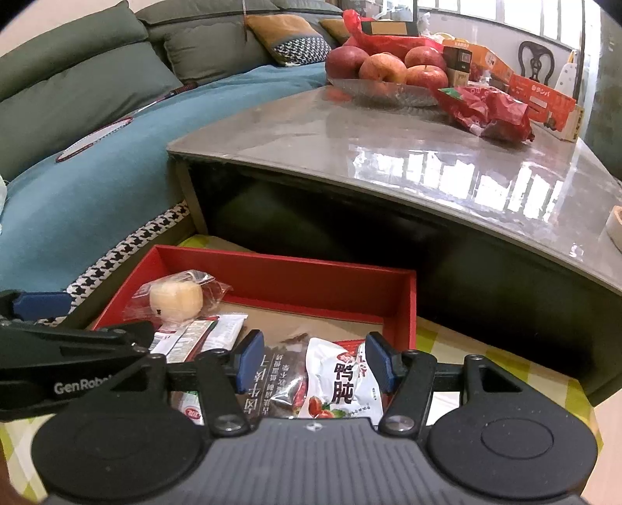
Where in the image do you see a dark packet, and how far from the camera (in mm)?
(272,373), 225 mm

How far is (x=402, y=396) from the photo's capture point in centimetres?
6.7

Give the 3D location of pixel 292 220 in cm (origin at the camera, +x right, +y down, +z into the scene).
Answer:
(-2.2, -5.1, 30.0)

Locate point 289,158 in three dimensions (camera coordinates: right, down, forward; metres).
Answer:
(-0.023, -0.103, 0.256)

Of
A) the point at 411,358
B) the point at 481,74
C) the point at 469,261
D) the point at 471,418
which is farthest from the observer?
the point at 481,74

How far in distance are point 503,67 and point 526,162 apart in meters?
0.413

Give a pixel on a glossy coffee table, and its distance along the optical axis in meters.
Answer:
(408,143), 0.281 meters

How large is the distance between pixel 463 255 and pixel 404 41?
0.496 m

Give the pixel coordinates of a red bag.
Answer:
(490,112)

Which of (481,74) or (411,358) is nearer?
(411,358)

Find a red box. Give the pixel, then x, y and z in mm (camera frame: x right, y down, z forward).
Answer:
[295, 277], at (-17, 8, 278)

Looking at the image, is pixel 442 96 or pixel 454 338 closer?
pixel 454 338

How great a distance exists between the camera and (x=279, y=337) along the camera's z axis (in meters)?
0.282

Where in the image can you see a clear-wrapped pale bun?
[177, 297]

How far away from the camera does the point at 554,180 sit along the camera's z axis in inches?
9.40

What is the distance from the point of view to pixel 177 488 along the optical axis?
35 mm

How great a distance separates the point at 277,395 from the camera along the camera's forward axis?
0.685 ft

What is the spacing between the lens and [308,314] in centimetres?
29.9

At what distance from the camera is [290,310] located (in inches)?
11.96

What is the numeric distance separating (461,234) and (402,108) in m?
0.319

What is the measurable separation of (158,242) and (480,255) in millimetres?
382

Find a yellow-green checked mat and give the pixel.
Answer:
(523, 372)

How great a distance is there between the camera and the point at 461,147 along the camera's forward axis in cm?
28.2
